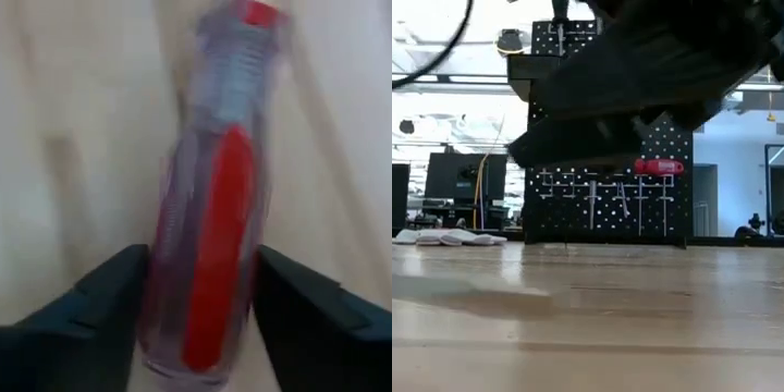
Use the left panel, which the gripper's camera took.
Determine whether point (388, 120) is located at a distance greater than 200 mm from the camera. No
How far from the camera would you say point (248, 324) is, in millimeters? About 99 mm
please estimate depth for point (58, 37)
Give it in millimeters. About 99 mm
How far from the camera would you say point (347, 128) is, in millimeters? About 114 mm
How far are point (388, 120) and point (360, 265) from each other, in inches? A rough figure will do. About 2 in
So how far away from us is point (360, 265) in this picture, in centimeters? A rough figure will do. About 11 cm
